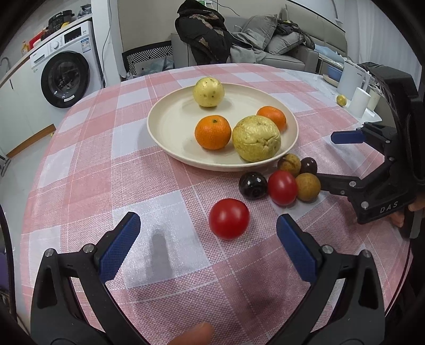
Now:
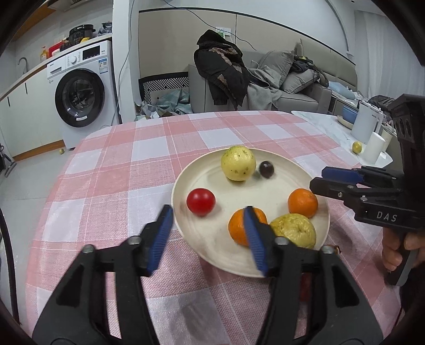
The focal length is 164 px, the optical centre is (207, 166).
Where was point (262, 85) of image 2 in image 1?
[245, 47]
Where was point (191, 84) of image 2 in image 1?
[175, 52]
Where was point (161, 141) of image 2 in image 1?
[143, 91]
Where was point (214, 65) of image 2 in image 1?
[195, 30]
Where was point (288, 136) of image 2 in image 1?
[264, 80]
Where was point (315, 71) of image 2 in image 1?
[301, 34]
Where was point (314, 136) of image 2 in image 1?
[291, 81]
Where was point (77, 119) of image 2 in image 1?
[65, 100]
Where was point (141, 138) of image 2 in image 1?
[125, 92]
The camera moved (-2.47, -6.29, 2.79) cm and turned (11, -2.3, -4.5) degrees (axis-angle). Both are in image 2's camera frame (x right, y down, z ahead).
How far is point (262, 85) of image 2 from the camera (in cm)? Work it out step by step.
Same point in image 1: (245, 47)
Lens distortion: too large to triangulate
Estimated depth ≈ 111.2 cm
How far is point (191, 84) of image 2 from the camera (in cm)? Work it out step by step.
Same point in image 1: (175, 52)
Lens distortion: too large to triangulate
Estimated depth ≈ 142.9 cm
